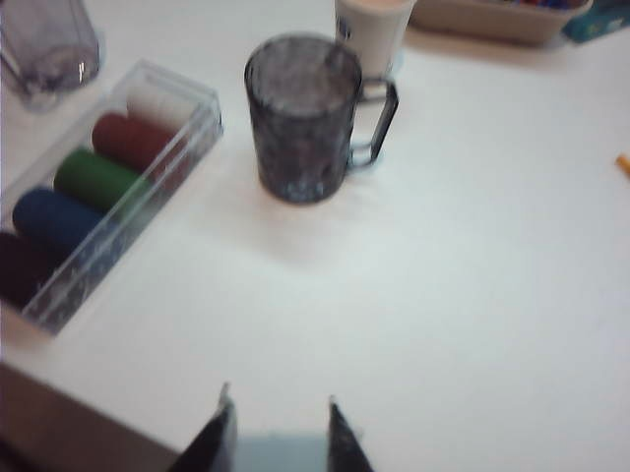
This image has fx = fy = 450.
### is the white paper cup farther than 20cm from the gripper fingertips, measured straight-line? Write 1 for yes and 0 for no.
1

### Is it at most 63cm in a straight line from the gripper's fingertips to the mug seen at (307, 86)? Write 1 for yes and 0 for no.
1

